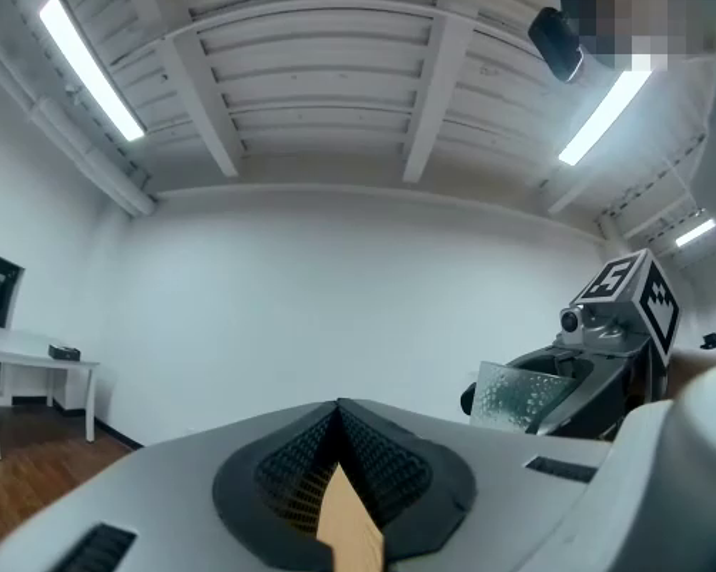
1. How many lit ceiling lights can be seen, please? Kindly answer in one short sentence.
There are three lit ceiling lights in view.
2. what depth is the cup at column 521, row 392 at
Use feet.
It's about 0.4 ft away.
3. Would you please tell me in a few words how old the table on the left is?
Can't tell from the photo.
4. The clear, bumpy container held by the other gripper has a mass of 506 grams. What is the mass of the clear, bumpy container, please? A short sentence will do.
The clear, bumpy container has a mass of 506 grams.
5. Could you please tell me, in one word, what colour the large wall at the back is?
White
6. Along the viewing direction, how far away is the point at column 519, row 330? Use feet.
That's 5.2 ft.
